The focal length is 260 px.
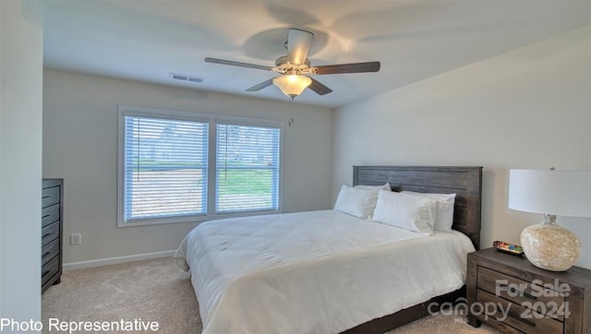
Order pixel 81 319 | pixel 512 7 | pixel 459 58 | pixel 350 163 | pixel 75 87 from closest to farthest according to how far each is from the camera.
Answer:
pixel 512 7
pixel 81 319
pixel 459 58
pixel 75 87
pixel 350 163

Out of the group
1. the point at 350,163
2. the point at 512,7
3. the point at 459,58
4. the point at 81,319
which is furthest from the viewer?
the point at 350,163

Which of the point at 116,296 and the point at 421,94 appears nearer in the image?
the point at 116,296

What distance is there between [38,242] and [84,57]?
1943 millimetres

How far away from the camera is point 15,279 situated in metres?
1.46

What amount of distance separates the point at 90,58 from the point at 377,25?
112 inches

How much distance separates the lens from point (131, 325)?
7.01 ft

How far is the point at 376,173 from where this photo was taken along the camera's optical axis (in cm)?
381

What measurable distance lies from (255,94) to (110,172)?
7.37 ft

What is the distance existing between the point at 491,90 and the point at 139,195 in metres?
4.34

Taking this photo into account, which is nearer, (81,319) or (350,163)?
(81,319)

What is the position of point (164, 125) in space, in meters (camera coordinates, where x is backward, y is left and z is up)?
(-3.68, 1.84, 0.58)

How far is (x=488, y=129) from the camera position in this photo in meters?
2.62

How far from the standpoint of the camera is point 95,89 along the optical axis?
10.8 feet

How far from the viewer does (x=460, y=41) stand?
2225 mm

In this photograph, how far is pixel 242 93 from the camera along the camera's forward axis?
3988 mm

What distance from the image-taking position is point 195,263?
2270mm

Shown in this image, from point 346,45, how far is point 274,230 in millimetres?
1865

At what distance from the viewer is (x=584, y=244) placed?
6.56 ft

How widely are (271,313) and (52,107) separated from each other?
352cm

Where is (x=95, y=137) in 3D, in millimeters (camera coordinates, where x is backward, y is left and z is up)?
(-3334, 2547, 371)

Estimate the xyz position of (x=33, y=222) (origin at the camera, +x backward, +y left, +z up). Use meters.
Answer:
(-1.63, 1.63, -0.35)

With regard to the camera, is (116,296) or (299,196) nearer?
(116,296)
